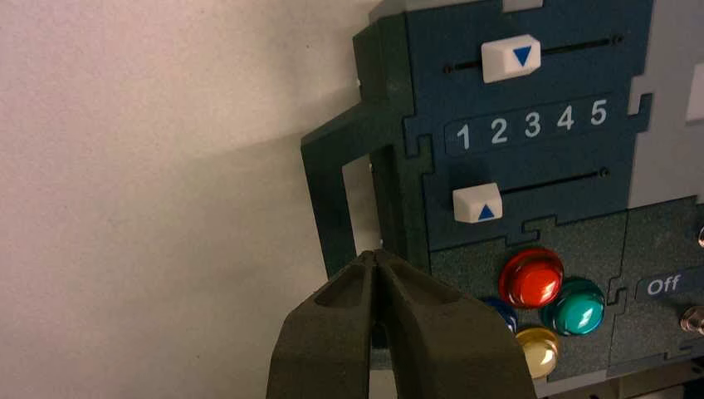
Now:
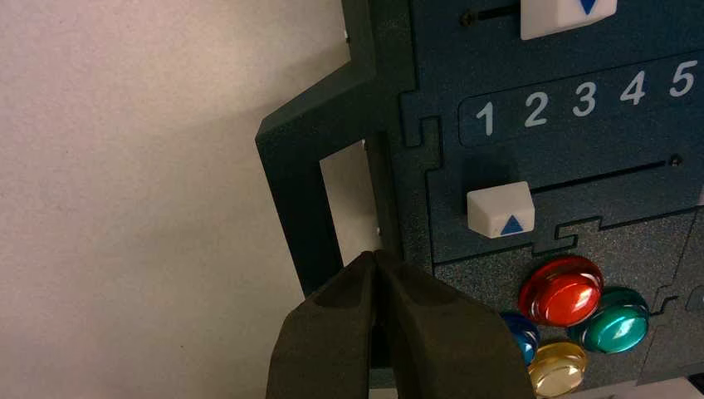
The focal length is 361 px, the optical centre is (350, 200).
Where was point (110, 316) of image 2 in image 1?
[138, 323]
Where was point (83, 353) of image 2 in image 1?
[107, 361]
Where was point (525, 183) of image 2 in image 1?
[494, 184]
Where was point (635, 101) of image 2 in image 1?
[568, 127]
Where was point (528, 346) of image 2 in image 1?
[508, 326]
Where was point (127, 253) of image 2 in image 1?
[162, 262]
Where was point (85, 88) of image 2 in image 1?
[149, 120]
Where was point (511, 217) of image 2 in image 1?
[485, 205]
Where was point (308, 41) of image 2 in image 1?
[328, 88]
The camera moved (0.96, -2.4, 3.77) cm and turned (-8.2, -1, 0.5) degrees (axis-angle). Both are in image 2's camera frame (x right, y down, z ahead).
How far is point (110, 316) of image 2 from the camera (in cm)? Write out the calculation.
Same point in image 1: (138, 323)
Lens distortion: small
With the camera's turn undone = (138, 323) rotated by (8.2, 1, -0.5) degrees = (155, 268)
Disparity in y = 268 - 316 = -48 px
Pixels from centre = 268 - 200 = 68 px
Depth = (focal length × move down - pixels from centre × move ahead) / disparity = (361 × (-2.4) - 68 × 3.77) / (-48) = (-866.4 - 256.36) / (-48) = -1122.76 / (-48) = 23.4 cm
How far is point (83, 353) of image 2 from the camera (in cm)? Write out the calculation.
Same point in image 1: (107, 361)
Lens distortion: small
With the camera's turn undone = (107, 361) rotated by (8.2, 1, -0.5) degrees = (129, 303)
Disparity in y = 303 - 353 = -50 px
Pixels from centre = 303 - 200 = 103 px
Depth = (focal length × move down - pixels from centre × move ahead) / disparity = (361 × (-2.4) - 103 × 3.77) / (-50) = (-866.4 - 388.31) / (-50) = -1254.71 / (-50) = 25.1 cm
